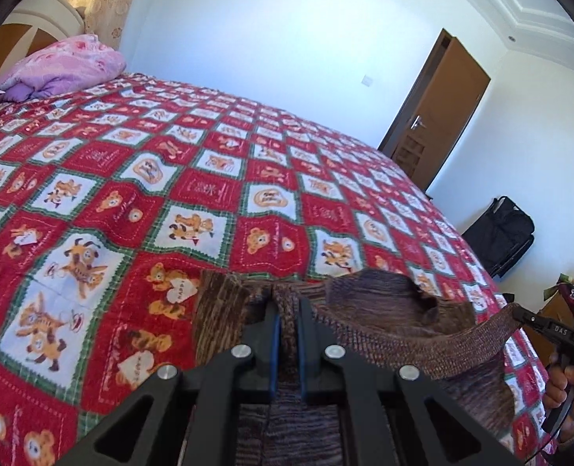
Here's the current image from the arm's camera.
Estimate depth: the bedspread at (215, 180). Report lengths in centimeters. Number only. 35.1
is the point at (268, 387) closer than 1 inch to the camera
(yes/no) No
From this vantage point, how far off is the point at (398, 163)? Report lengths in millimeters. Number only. 2090
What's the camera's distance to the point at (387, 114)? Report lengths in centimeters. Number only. 195.5
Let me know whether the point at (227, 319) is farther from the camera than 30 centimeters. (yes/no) No
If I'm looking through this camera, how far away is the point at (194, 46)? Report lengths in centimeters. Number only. 140.0
